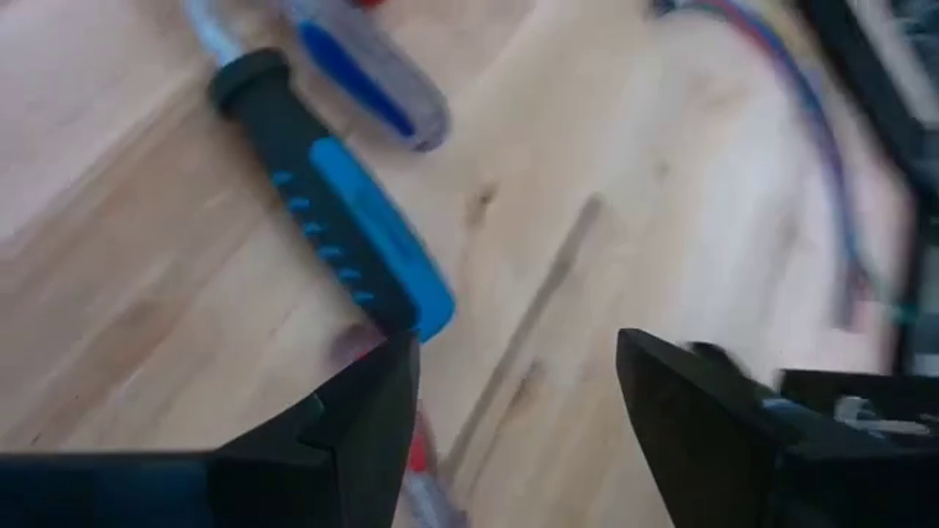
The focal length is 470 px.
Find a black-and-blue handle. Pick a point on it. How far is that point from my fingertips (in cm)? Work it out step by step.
Where the fingertips would meet: at (517, 346), depth ≈ 10.9 cm
Black-and-blue handle: at (357, 232), depth ≈ 16.5 cm
Forward = object depth − fingertip depth = 16.5 − 10.9 = 5.6 cm
Right of the fingertips ≈ -5.0 cm
Down from the fingertips ≈ -3.0 cm
Straight-line distance = √(forward² + right² + down²) = √(5.6² + (-5.0)² + (-3.0)²) = 8.1 cm
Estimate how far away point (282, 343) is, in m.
0.178
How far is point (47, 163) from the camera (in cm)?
14.9
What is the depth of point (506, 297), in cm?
23.2
